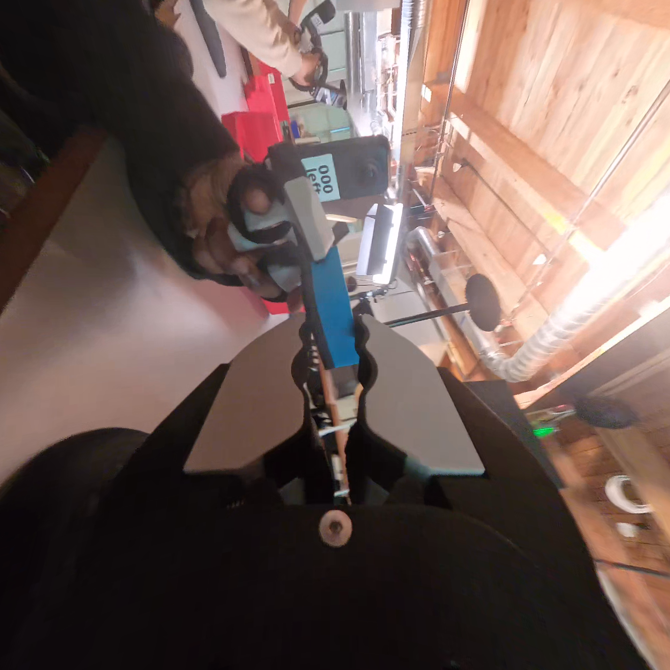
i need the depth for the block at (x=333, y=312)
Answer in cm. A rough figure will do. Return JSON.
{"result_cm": 14}
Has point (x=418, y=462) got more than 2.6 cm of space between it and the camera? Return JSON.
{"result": true}
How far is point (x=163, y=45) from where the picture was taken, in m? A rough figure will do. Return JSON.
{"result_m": 0.17}
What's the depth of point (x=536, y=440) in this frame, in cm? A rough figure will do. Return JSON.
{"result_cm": 72}
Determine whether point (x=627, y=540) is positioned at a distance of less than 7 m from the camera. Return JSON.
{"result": true}
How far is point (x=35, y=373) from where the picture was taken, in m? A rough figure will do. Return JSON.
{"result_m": 0.12}
